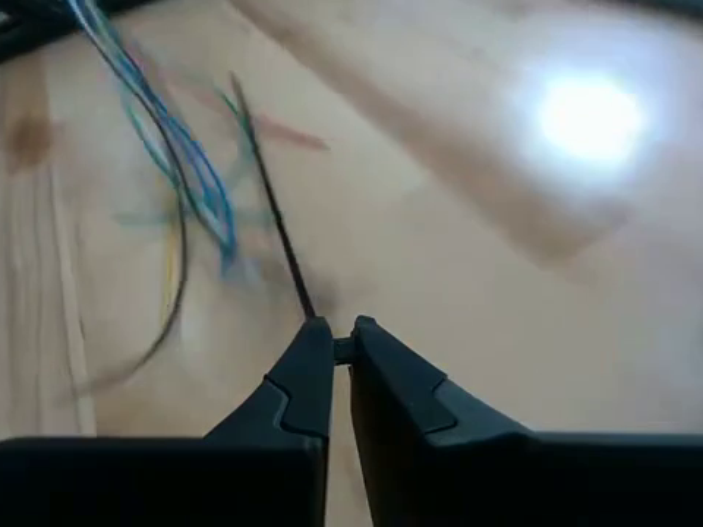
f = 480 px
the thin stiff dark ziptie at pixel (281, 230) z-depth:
9 inches.
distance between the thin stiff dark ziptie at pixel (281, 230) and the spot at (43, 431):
5 inches.
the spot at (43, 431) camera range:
7 inches.
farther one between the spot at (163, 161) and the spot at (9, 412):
The spot at (163, 161).
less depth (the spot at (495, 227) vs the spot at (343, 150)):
The spot at (495, 227).
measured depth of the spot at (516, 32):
12 inches.
